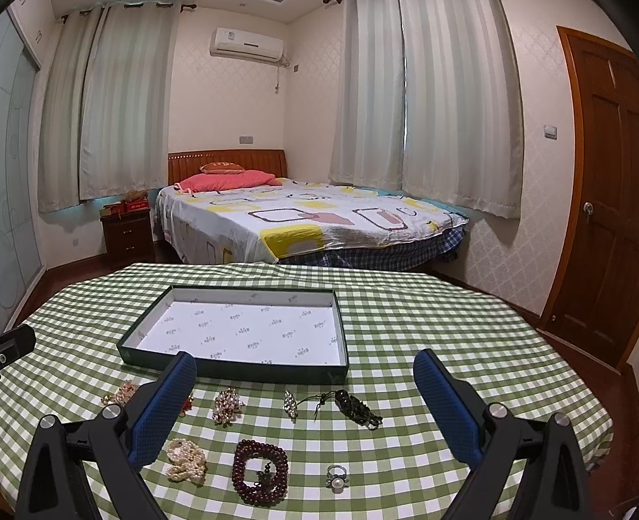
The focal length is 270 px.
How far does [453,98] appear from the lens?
1.352m

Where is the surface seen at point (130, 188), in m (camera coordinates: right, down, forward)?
(-1.729, -0.702, 1.979)

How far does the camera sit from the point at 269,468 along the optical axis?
0.189 metres

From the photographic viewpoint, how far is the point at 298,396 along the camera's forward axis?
296 mm

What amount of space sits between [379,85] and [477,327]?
2.025 m

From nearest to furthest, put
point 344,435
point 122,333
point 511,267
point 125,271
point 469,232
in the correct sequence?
point 344,435, point 122,333, point 125,271, point 511,267, point 469,232

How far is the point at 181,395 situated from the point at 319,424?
0.221 metres

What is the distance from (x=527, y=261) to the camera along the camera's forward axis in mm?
1297

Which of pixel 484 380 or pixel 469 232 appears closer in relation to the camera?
pixel 484 380

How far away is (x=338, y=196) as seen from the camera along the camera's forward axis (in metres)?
1.725

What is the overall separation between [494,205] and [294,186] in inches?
67.14

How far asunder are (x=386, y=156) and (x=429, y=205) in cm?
52.7

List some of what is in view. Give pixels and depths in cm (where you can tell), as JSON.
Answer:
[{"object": "crystal brooch", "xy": [227, 405], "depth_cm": 25.5}, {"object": "dark red bead bracelet", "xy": [261, 471]}, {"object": "wooden door", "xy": [605, 199]}, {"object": "pearl strand", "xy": [186, 460]}, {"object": "shallow dark green box", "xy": [232, 371], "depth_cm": 30.2}, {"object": "pearl ring", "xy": [336, 477]}]

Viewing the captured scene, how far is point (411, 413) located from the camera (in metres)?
0.270

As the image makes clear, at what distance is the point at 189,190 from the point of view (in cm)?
198.2

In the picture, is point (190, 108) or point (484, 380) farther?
point (190, 108)

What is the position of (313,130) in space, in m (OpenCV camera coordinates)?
(-0.047, -1.373, 2.599)

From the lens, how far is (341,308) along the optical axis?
506 mm
